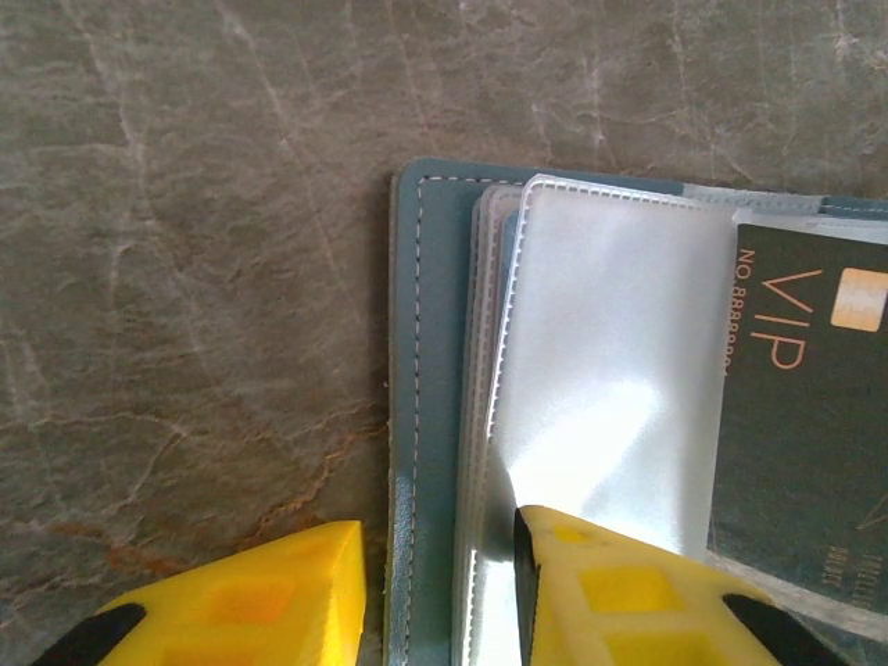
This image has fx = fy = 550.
the dark card left or right of hand: right
Fingers up or down in cam image for the dark card: up
lens-to-dark card distance: 4 inches
